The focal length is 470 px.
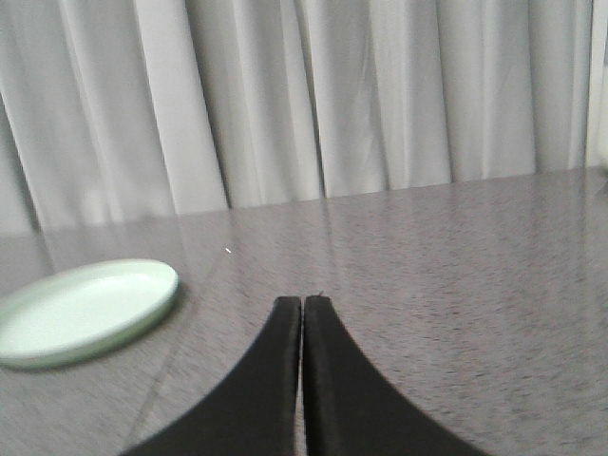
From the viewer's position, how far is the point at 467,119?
2.607 feet

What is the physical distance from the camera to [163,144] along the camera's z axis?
30.83 inches

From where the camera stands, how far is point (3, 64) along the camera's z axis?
29.12 inches

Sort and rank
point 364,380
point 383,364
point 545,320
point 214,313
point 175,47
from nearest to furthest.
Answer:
point 364,380, point 383,364, point 545,320, point 214,313, point 175,47

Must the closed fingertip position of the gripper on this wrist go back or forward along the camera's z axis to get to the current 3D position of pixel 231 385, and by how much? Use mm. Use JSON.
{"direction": "back", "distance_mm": 45}

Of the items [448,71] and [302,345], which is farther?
[448,71]

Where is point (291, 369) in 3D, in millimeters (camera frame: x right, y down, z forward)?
(-2, 28, 82)

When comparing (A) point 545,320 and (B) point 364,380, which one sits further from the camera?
(A) point 545,320

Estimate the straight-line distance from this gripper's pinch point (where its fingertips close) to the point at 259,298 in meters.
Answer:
0.329

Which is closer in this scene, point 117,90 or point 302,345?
point 302,345

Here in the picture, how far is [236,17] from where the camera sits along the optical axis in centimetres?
72.9

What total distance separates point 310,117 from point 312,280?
0.392 meters

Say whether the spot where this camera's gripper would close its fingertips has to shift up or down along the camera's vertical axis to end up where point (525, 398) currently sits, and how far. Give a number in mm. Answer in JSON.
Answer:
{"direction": "down", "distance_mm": 81}

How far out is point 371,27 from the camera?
2.475 feet

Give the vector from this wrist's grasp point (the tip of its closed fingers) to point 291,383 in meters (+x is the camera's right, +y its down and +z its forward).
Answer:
(-0.002, -0.002, -0.043)

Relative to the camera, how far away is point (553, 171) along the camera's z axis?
2.589 feet

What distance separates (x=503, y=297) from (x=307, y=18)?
54.9 centimetres

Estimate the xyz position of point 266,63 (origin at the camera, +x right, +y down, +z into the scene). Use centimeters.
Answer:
(-5.7, -23.9, 75.3)

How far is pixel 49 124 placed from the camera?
2.571 feet

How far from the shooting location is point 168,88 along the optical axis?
2.485ft

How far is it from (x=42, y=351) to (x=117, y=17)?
0.554 meters

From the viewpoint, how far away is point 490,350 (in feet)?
1.069

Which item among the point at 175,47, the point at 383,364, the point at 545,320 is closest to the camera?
the point at 383,364

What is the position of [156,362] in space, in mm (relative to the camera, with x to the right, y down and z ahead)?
(-112, 116, 361)

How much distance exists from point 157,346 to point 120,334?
0.038 metres

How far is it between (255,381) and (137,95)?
0.774 m

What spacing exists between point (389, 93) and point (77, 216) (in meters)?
0.580
